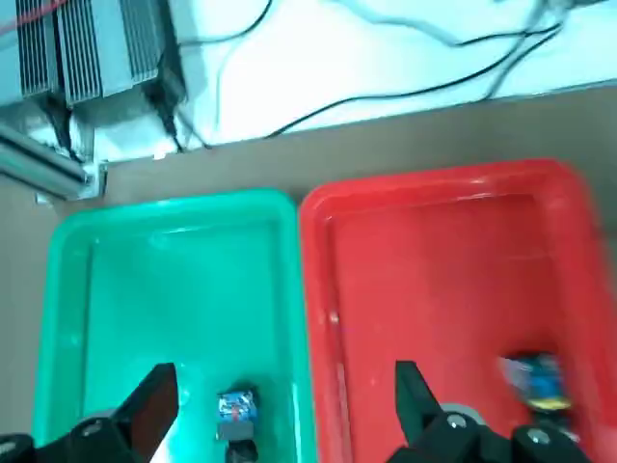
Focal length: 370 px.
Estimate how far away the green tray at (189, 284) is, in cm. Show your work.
True span ~ 26.3 cm
Edge pixels: (42, 326), (305, 326)
Apparent span = 305 - 42 = 263 px
Depth = focal length * true span / apparent span = 370 * 26.3 / 263 = 37.0 cm
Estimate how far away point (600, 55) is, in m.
0.40
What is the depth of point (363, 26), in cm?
44.4
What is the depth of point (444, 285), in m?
0.36
